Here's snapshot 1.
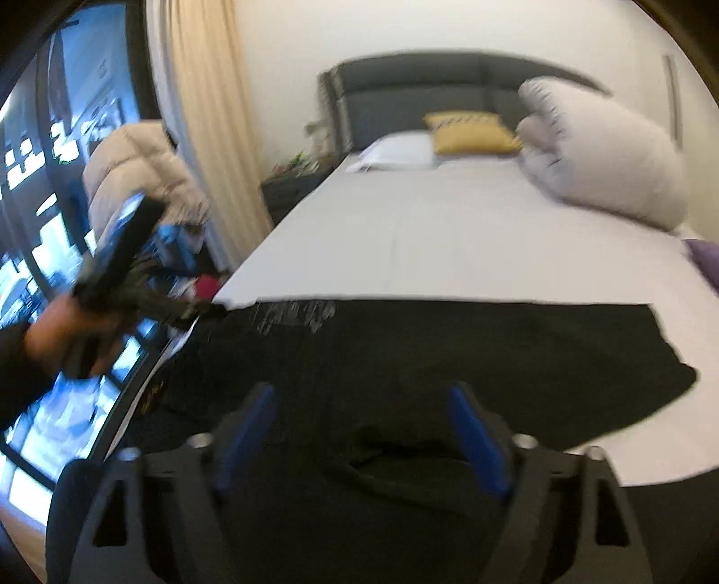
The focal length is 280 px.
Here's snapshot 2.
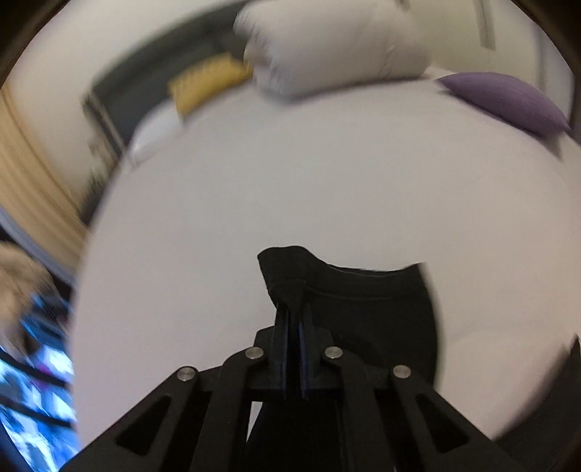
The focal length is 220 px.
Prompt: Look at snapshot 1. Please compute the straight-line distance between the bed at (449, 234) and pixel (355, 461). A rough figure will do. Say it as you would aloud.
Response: four hundred ninety-three millimetres

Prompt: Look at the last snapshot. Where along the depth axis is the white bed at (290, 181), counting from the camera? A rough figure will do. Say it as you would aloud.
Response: three hundred eighty-five millimetres

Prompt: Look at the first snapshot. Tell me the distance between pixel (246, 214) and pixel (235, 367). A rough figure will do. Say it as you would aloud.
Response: one thousand five hundred seventeen millimetres

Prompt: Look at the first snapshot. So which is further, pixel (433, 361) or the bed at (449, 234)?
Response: the bed at (449, 234)

